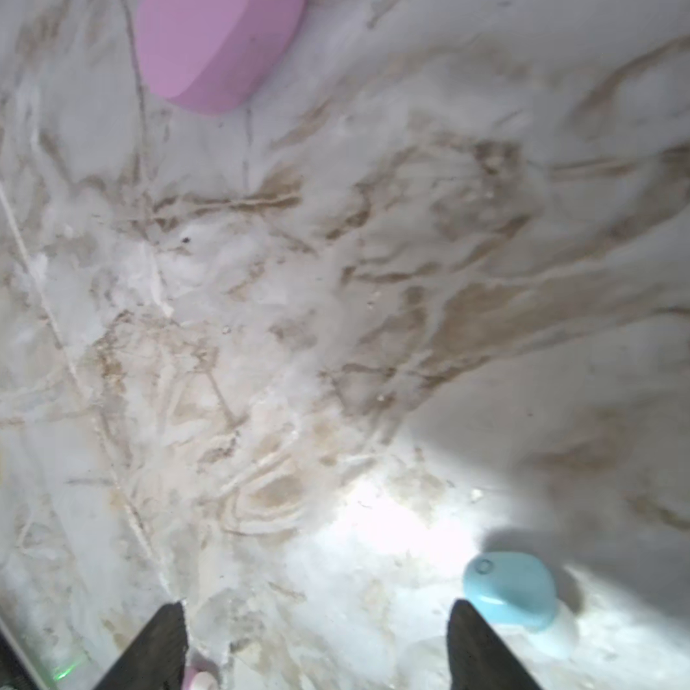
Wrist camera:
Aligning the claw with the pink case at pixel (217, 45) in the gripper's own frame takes 2.9 centimetres to the left and 11.1 centimetres up.
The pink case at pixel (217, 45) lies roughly 14.3 centimetres from the fingertips.
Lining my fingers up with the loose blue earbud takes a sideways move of 4.7 centimetres to the right.
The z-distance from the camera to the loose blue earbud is 10.9 centimetres.
